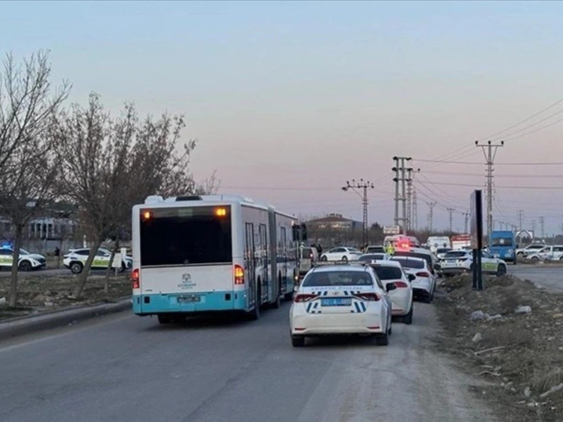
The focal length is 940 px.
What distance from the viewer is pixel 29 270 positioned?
6574 cm

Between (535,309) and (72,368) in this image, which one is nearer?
(72,368)

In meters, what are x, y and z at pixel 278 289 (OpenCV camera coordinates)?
(-0.11, 2.50, 30.05)

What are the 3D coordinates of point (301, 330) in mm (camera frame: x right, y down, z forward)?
(363, 2170, 17019)

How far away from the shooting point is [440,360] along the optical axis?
52.5 feet

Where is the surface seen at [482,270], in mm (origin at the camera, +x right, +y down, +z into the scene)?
(11121, 3266, 52028)

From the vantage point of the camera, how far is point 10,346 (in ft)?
62.0

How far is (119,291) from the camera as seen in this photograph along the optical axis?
3910cm

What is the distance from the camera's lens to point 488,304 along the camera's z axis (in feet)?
96.5

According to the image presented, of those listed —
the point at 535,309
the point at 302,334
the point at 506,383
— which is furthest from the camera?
the point at 535,309

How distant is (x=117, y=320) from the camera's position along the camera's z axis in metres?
26.2

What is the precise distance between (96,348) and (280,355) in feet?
13.3

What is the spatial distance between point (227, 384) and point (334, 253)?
199ft

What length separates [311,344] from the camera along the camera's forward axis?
709 inches

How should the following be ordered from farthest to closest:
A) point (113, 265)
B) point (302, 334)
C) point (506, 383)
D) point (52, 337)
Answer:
1. point (113, 265)
2. point (52, 337)
3. point (302, 334)
4. point (506, 383)

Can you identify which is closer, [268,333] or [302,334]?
[302,334]

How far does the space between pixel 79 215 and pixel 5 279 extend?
15.4 meters

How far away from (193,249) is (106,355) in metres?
5.47

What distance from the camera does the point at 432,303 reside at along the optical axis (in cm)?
3236

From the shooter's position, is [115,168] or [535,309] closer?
[535,309]

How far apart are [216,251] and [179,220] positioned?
114 centimetres

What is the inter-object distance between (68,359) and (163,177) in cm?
2337

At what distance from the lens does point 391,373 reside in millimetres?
13857
